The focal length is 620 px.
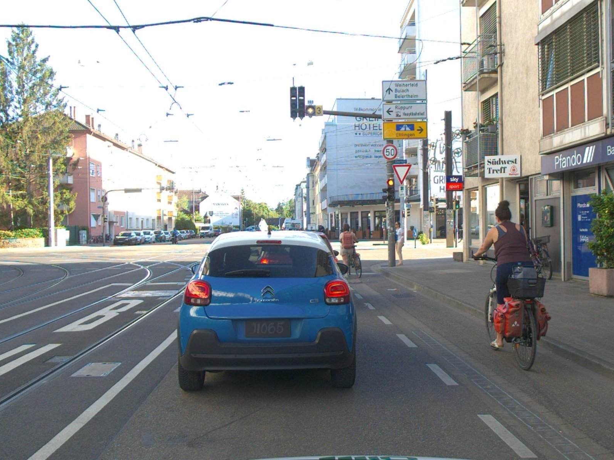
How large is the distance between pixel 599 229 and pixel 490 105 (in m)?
10.1

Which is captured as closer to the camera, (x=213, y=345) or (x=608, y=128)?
(x=213, y=345)

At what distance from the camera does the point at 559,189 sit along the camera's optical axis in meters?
15.2

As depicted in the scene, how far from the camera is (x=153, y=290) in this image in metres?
15.4

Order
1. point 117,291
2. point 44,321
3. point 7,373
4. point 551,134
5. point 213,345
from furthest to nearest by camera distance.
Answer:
point 117,291 > point 551,134 > point 44,321 > point 7,373 > point 213,345

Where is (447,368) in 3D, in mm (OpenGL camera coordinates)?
(1587, -1487, -6927)

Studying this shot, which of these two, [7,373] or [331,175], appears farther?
[331,175]

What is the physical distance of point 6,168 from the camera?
57821mm

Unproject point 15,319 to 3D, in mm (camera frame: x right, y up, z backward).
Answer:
(-5009, -1471, -10900)

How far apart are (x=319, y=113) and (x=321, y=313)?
18306mm

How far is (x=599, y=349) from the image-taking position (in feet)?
22.9

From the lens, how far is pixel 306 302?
5.60 meters

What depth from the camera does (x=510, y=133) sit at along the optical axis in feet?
59.7

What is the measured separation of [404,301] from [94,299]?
264 inches

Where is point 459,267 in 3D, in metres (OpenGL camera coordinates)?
(4.98, -1.16, -20.08)

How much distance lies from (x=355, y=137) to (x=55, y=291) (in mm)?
60759

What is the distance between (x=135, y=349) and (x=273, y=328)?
3332mm

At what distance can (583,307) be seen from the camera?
395 inches

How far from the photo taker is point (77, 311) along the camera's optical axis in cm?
1197

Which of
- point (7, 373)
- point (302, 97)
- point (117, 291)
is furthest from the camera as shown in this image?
point (302, 97)

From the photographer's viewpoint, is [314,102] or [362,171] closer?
[314,102]

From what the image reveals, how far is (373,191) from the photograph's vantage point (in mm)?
74061

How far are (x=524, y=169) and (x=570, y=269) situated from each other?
3.68 meters
